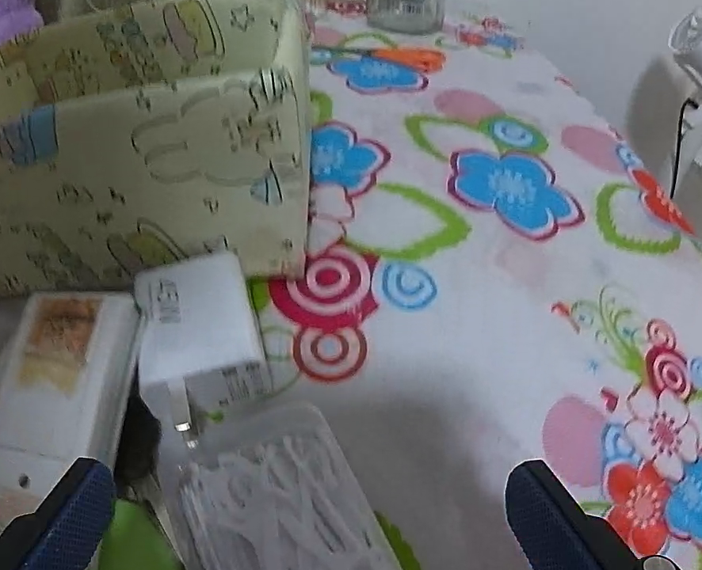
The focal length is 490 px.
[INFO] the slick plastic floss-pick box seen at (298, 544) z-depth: 0.13m.
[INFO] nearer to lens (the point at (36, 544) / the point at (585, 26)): The point at (36, 544).
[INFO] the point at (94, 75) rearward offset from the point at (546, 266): 0.03m.
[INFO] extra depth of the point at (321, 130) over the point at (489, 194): 0.04m.
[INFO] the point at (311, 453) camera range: 0.16m.
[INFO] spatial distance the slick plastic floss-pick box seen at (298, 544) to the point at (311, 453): 0.04m.
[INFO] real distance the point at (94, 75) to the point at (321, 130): 0.15m.
